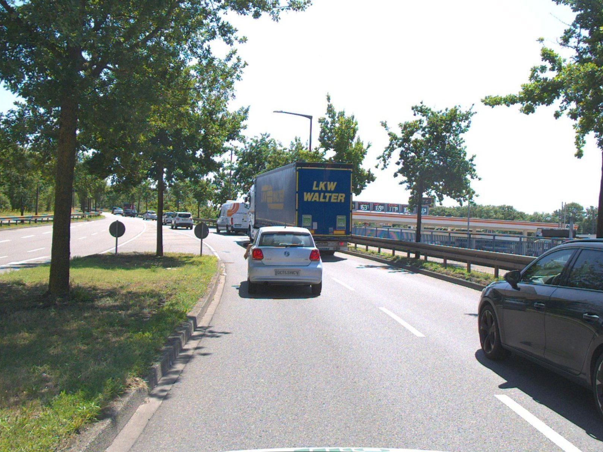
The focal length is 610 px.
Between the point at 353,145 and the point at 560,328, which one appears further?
the point at 353,145

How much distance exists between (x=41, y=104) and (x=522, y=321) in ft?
30.1

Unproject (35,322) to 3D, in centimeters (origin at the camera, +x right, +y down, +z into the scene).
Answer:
(-368, 128, 848)

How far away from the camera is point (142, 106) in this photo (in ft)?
37.2

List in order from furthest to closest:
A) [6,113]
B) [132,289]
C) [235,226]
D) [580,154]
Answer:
1. [235,226]
2. [580,154]
3. [132,289]
4. [6,113]

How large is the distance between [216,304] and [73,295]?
2583 mm

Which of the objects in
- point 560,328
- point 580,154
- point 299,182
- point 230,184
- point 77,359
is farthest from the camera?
point 230,184

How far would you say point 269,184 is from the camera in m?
33.9

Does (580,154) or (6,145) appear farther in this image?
(580,154)

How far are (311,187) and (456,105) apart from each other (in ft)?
22.5

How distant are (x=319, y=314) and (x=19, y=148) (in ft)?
23.4

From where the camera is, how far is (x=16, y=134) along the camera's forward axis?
12.2m

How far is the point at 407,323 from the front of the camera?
974cm

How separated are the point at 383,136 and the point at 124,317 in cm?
1936

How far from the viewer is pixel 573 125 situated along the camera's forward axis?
520 inches

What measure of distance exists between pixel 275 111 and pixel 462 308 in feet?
107

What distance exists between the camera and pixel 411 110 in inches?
926

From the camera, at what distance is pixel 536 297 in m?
6.13

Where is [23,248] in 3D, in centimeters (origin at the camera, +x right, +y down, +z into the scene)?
(-1344, 104, 2966)

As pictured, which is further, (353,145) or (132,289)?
(353,145)

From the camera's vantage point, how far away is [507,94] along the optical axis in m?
13.1

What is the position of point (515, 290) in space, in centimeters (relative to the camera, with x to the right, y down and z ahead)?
(238, 69, 674)

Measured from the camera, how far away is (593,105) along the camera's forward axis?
10.9 meters
